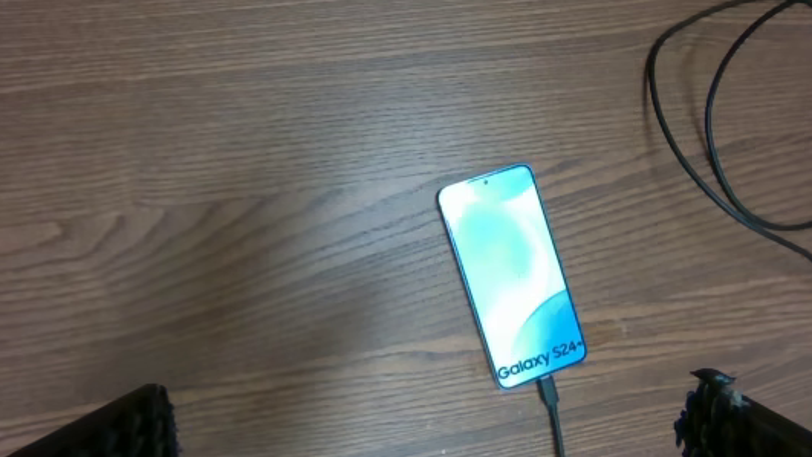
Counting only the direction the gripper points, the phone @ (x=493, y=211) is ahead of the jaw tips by 0.269 metres.
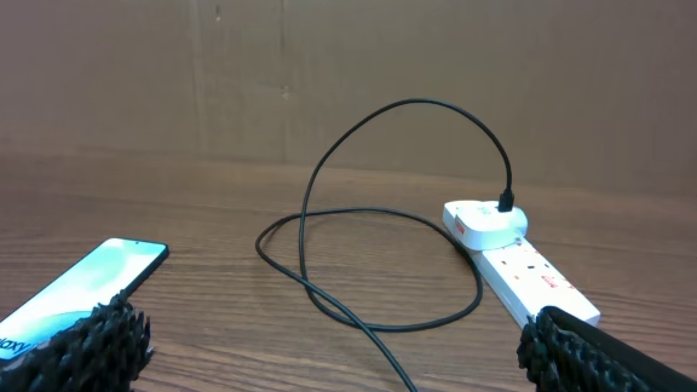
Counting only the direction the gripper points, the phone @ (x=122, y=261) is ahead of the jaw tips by 0.250 metres.
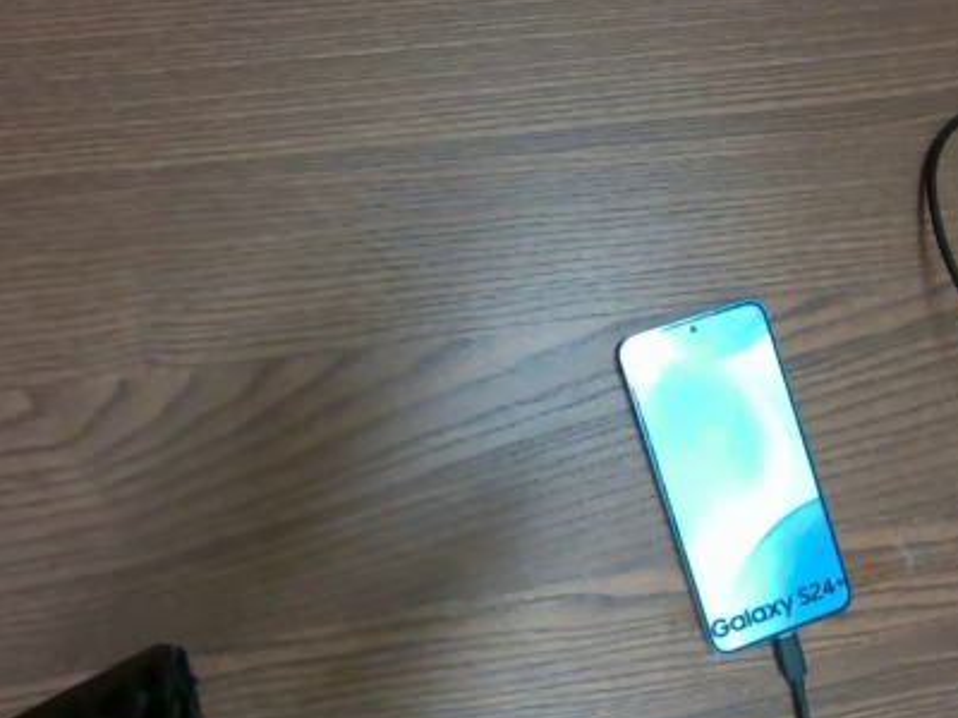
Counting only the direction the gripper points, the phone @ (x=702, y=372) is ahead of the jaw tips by 0.269 metres.
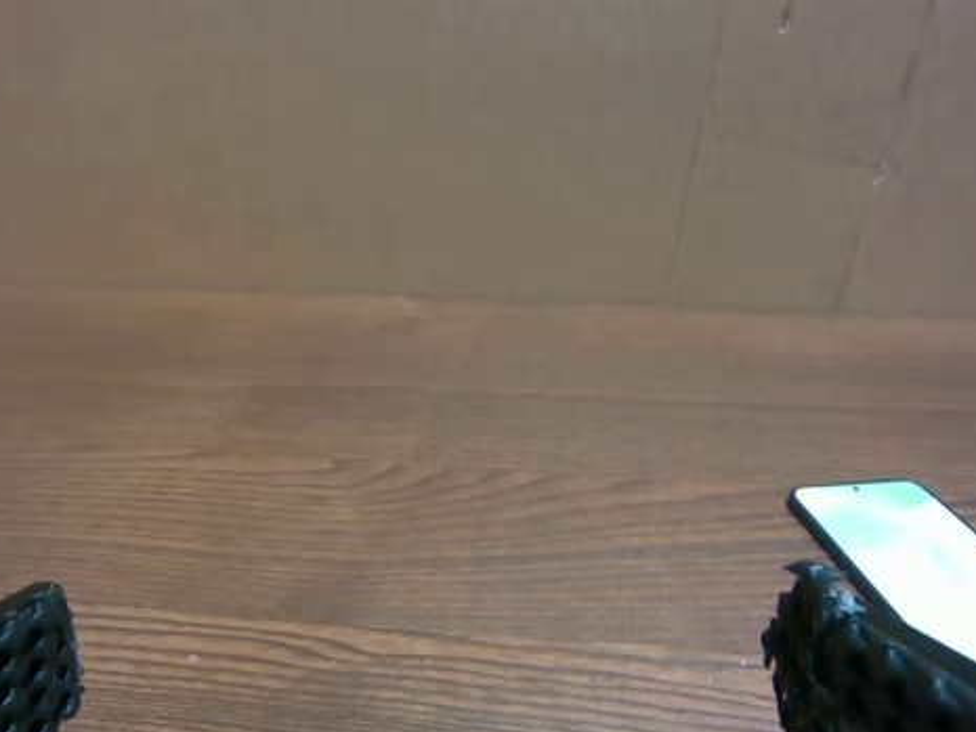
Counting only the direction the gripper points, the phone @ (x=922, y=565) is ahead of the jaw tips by 0.179 metres.
